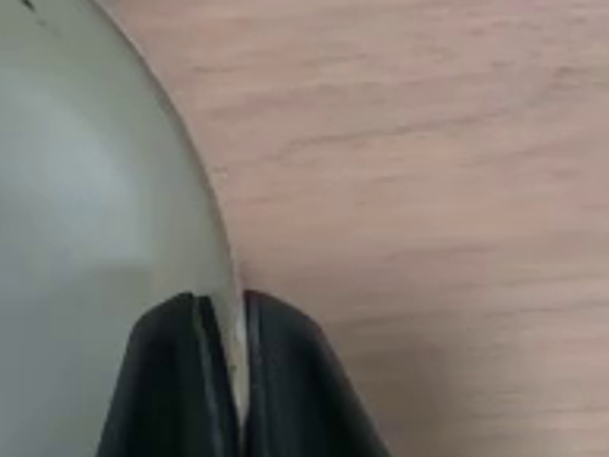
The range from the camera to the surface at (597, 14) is 169 mm.
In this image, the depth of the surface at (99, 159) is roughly 143 mm.
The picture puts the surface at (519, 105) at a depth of 163 mm.
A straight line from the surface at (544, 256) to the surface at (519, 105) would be 25 mm long.
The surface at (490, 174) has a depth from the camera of 158 mm.
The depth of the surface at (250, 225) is 155 mm.
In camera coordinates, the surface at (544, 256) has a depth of 153 mm.
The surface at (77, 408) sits 141 mm from the camera.
